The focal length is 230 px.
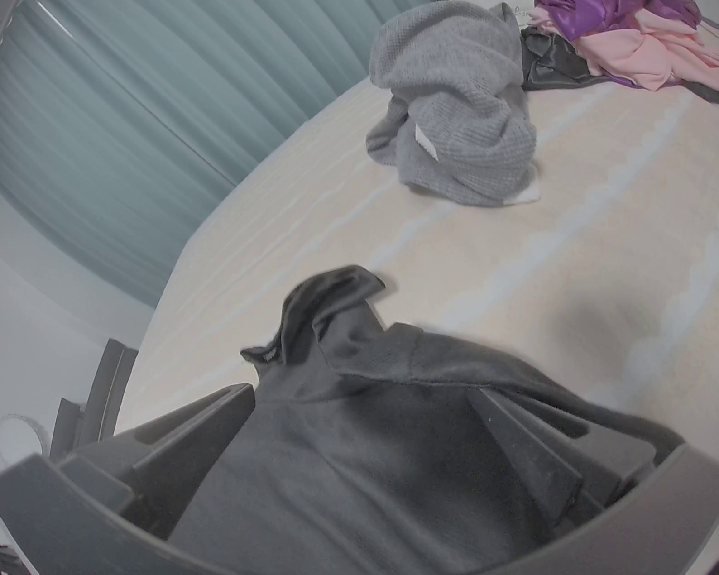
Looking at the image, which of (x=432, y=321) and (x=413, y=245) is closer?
(x=432, y=321)

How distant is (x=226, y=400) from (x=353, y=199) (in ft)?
0.720

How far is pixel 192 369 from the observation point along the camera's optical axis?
0.913ft

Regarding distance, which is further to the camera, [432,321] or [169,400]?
[169,400]

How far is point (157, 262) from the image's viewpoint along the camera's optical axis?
1.513m

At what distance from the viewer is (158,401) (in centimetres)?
30.9

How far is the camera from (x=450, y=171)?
0.138 m

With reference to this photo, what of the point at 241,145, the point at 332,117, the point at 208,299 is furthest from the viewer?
the point at 241,145

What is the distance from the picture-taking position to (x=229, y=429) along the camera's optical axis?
2.85 inches

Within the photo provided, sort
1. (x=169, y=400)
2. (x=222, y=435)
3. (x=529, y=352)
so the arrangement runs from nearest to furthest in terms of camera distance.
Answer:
(x=222, y=435)
(x=529, y=352)
(x=169, y=400)

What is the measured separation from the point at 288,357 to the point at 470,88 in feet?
0.709

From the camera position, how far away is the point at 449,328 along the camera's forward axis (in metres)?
0.121

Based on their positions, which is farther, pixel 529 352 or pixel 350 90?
pixel 350 90

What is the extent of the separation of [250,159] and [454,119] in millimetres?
1380

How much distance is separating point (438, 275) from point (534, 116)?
0.617 ft

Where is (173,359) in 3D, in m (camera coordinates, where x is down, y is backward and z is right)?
(0.137, -0.348, -0.336)

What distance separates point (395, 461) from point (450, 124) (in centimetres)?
18.7

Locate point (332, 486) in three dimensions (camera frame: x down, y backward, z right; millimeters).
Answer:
(102, -99, -13)

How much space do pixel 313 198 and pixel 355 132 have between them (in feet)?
0.551

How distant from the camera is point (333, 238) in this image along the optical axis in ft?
0.740

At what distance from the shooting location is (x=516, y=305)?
10.5 cm

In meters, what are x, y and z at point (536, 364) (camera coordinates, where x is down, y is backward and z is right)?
(0.035, -0.088, 0.079)

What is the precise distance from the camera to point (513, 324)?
103 millimetres
